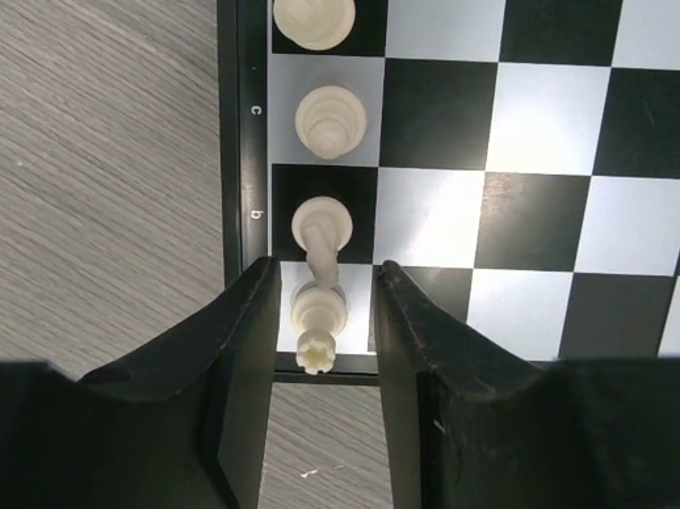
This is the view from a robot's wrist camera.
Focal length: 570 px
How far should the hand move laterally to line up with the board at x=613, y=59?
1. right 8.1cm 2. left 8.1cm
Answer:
1
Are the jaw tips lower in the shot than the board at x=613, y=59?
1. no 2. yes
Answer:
2
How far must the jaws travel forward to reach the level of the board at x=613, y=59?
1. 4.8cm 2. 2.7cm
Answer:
1
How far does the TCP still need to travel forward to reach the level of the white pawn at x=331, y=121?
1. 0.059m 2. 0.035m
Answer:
2
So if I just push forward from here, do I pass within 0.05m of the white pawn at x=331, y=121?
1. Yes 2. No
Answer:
1
